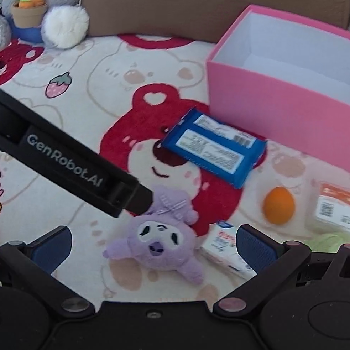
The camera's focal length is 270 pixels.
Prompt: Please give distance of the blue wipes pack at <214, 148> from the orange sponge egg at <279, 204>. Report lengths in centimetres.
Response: approximately 11.3 centimeters

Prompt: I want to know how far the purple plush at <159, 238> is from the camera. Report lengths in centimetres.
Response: approximately 27.2 centimeters

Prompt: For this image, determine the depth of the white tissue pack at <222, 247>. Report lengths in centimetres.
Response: approximately 27.4 centimeters

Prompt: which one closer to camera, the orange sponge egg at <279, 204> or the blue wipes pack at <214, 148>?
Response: the orange sponge egg

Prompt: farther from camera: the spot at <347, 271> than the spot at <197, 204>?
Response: no

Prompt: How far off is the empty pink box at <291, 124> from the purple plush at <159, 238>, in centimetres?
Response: approximately 22.0 centimeters

